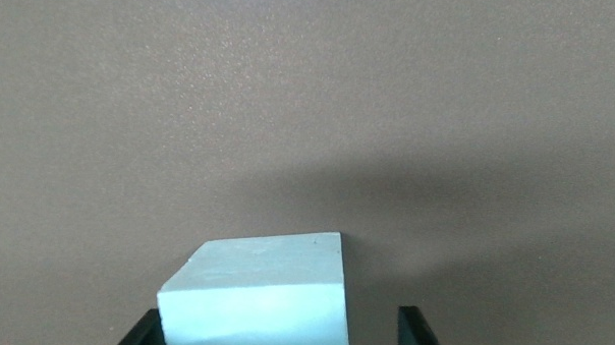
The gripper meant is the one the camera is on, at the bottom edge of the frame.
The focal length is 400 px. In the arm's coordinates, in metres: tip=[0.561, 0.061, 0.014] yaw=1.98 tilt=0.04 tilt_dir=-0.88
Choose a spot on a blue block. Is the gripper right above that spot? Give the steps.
Blue block: pixel (263, 328)
Where the gripper would land: (285, 333)
Error right in the picture ≈ -0.002 m
Error up in the picture ≈ 0.023 m
Picture right, in the arm's axes = (cos(yaw), sin(yaw)) = (cos(1.98), sin(1.98)) = (-0.398, 0.917)
Picture up, in the arm's axes = (-sin(yaw), cos(yaw)) = (-0.917, -0.398)
Move = error right · picture right + error up · picture up = -0.002 · (-0.398, 0.917) + 0.023 · (-0.917, -0.398) = (-0.020, -0.011) m
Target = tip + move = (0.561, 0.061) + (-0.020, -0.011) = (0.541, 0.050) m
Distance to move = √((-0.020)² + (-0.011)²) = 0.023 m
Lined up (within 0.02 m)? 0.023 ≥ 0.02, so no
